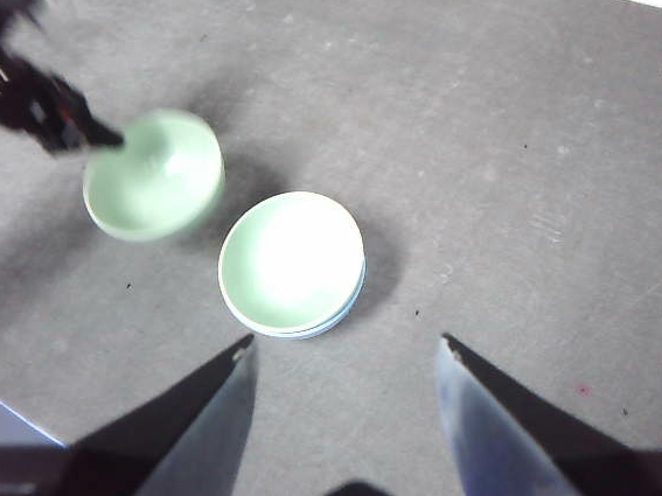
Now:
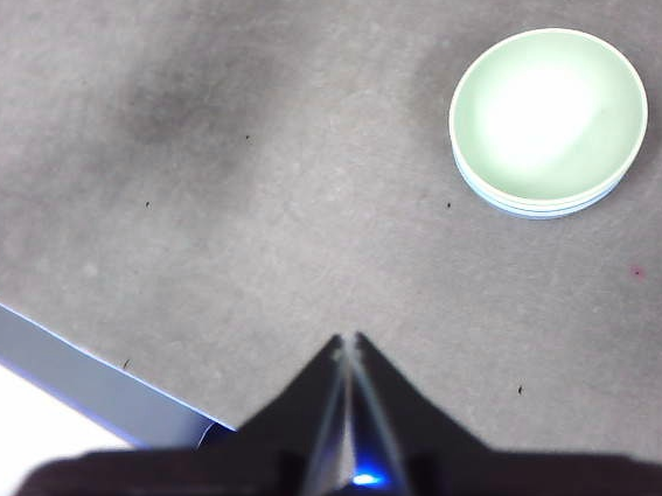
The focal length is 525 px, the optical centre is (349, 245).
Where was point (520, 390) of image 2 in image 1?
out of view
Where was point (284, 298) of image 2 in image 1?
hidden
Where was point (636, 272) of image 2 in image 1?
[583, 390]
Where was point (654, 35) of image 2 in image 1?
[596, 186]
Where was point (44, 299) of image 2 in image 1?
[4, 371]
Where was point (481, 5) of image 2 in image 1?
[452, 145]
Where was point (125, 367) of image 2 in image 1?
hidden
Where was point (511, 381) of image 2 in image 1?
hidden
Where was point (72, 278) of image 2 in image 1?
[38, 352]
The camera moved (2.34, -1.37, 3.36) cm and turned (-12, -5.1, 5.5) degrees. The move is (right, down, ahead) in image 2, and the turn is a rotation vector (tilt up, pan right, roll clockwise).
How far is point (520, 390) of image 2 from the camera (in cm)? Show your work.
In image 1: out of view, so can't triangulate
Estimated depth ≈ 41.9 cm
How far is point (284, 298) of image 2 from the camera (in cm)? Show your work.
In image 1: hidden, so can't triangulate
Estimated depth ≈ 47.7 cm
